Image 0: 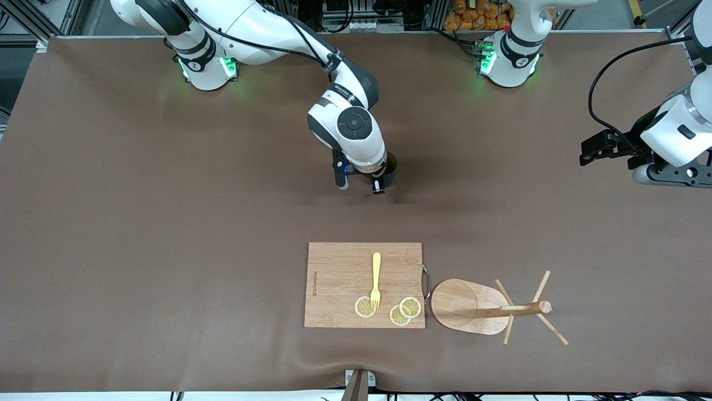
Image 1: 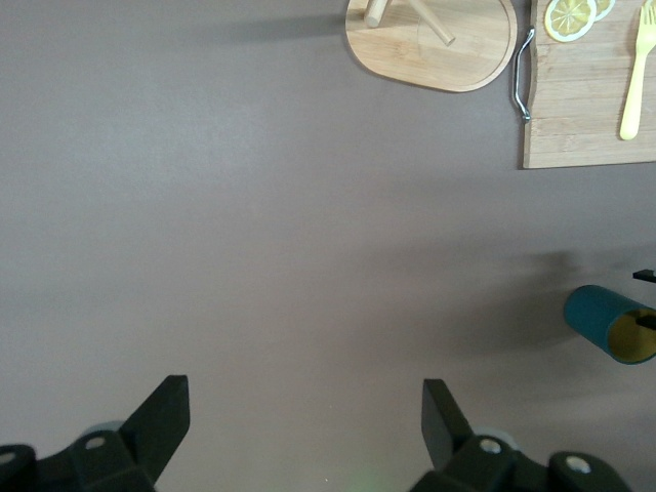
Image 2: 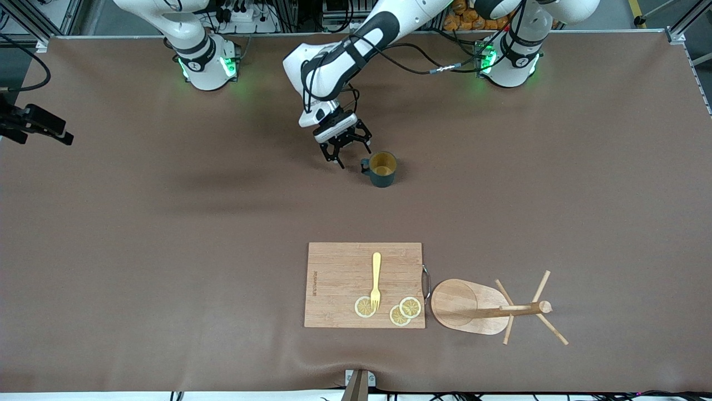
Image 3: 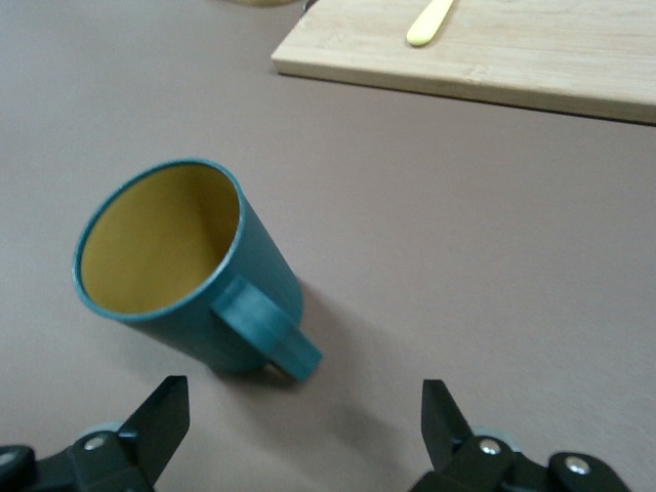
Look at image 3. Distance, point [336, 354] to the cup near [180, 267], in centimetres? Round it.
10
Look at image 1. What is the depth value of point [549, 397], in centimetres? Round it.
63
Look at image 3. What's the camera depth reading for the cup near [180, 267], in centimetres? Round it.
23
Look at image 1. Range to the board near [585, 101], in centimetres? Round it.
52
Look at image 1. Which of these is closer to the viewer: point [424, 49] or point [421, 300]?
point [424, 49]
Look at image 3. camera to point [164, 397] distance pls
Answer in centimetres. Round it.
13
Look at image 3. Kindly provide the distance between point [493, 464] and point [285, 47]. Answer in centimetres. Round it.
37
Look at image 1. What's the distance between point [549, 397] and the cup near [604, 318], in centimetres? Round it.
19
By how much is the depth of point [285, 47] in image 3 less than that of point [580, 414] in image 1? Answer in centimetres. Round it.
28
